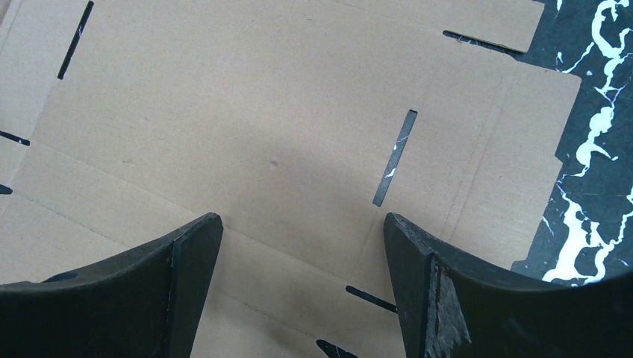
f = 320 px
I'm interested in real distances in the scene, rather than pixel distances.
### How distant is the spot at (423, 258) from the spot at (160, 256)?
Best guess: 76 millimetres.

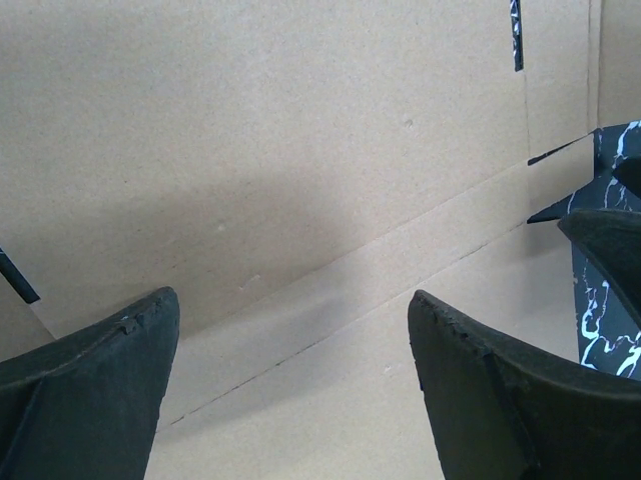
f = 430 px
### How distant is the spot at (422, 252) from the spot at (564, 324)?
Best guess: 129 millimetres.

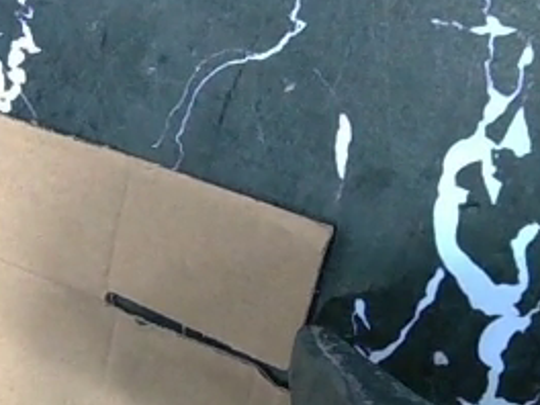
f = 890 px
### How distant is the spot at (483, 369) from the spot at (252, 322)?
Best guess: 40 millimetres.

